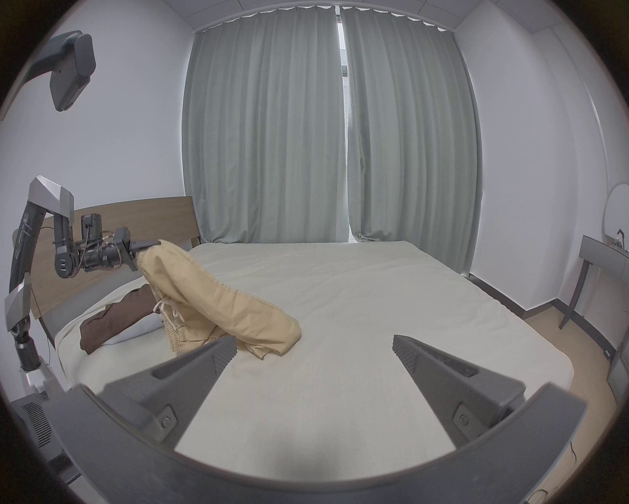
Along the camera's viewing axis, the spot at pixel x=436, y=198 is 1.260 m out.
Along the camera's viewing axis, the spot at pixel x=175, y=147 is 1.141 m out.
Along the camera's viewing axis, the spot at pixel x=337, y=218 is 1.415 m out.
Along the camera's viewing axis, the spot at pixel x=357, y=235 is 1.457 m out.
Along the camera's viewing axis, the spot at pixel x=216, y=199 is 1.403 m out.
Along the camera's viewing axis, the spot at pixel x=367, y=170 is 1.263 m out.
